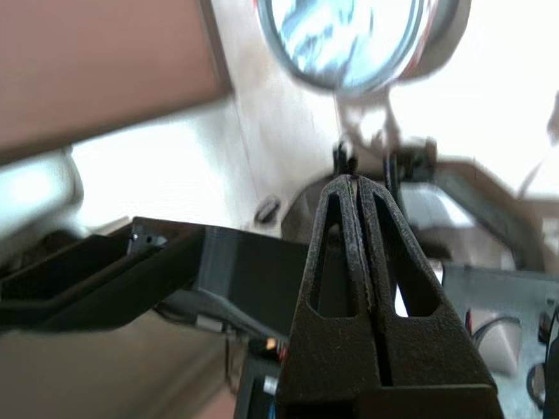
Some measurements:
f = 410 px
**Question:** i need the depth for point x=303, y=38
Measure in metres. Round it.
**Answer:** approximately 0.62 metres

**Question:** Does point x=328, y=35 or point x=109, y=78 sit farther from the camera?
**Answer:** point x=109, y=78

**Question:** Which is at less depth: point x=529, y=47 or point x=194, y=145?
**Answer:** point x=529, y=47

